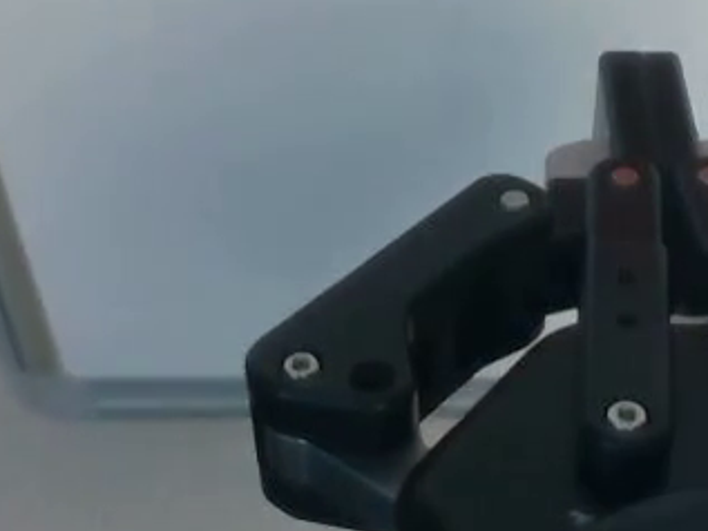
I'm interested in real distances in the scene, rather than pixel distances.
The Euclidean distance from the spot at 427,143 to the spot at 331,126 measures 1.0 inches.
The estimated depth of the spot at 313,192 from the camera is 15.2 inches.
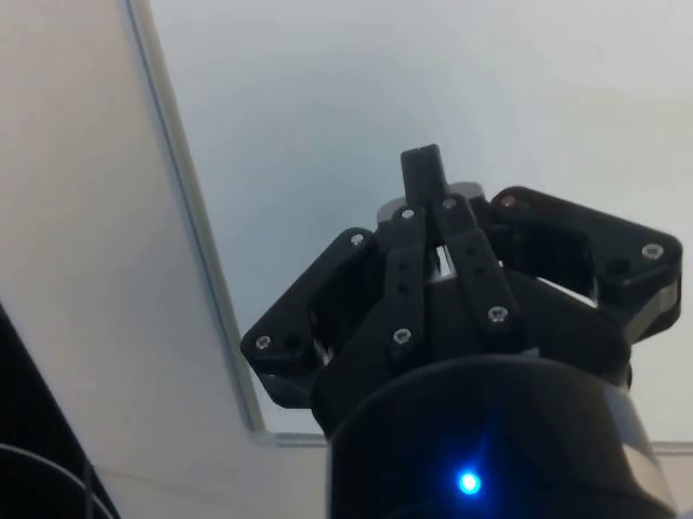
The Euclidean distance from the spot at 301,308 to the spot at 466,120 measures 8.6 inches.
The estimated depth of the spot at 301,308 from the camera is 6.6 inches.
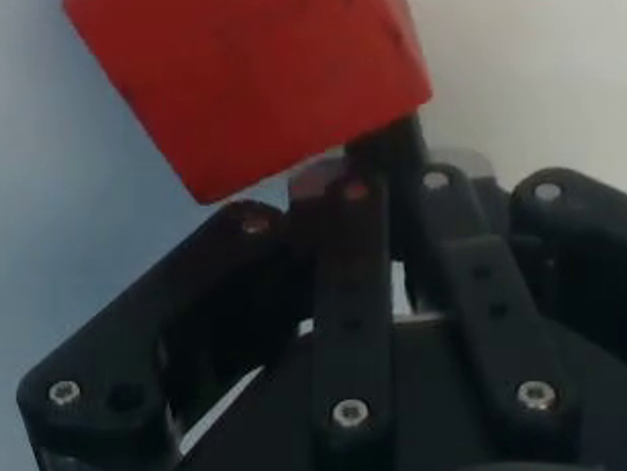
The Euclidean distance from the spot at 368,215 to the spot at 544,190 measures 1.1 inches.
The estimated depth of the spot at 444,202 from the camera is 7.1 inches.
